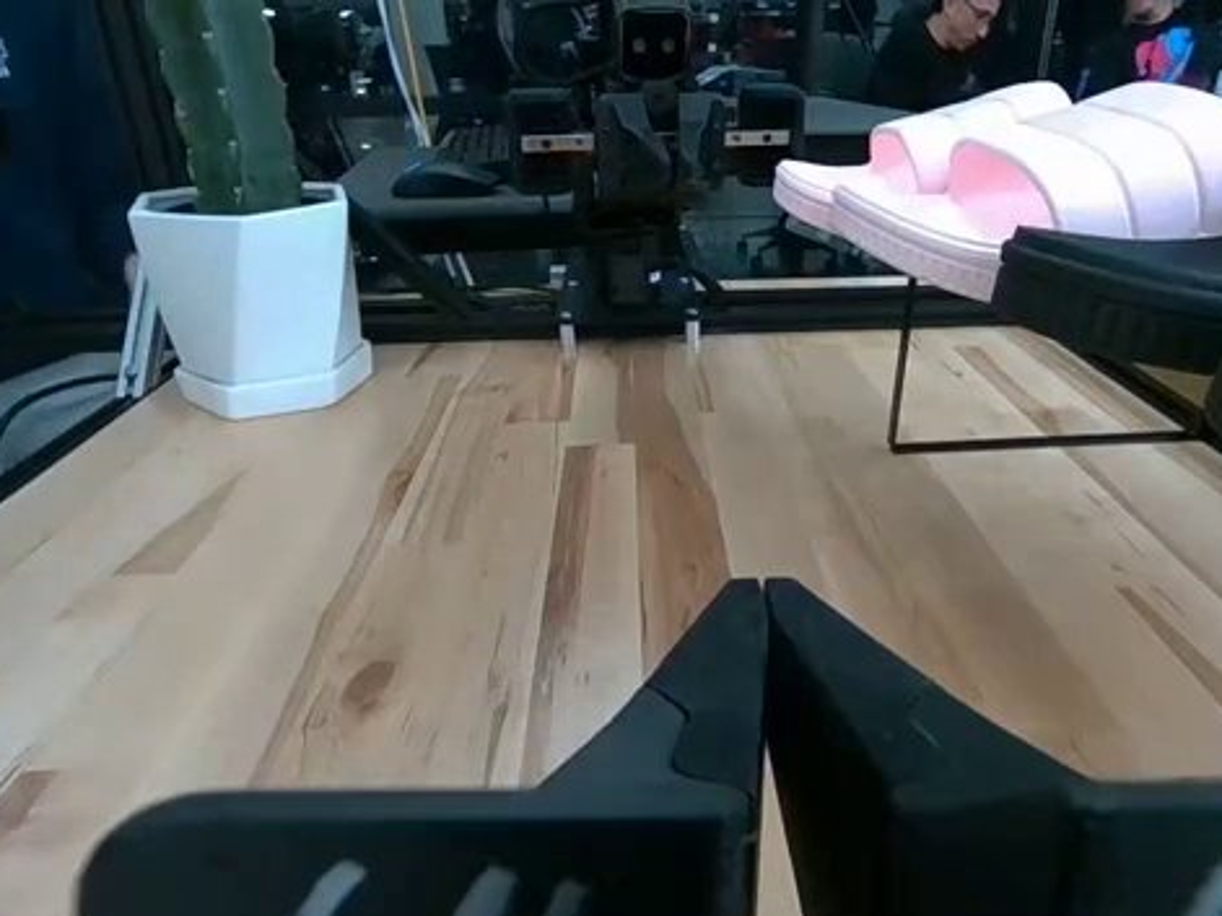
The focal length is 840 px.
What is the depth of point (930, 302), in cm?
77.8
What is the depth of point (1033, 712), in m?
0.321
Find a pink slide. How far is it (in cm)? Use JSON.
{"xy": [1145, 164], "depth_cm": 25.4}
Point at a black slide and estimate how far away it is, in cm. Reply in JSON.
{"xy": [1137, 299], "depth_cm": 20.6}
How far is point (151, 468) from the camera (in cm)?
51.1
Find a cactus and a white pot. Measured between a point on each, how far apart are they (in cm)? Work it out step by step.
Cactus: at (203, 86), depth ≈ 51.9 cm
White pot: at (250, 281), depth ≈ 53.5 cm
Offset in the image plane ≈ 12.0 cm
Depth offset = 53.5 - 51.9 = 1.6 cm
Distance = sqrt(offset in the image plane^2 + depth offset^2) = sqrt(12.0^2 + 1.6^2) = 12.1 cm
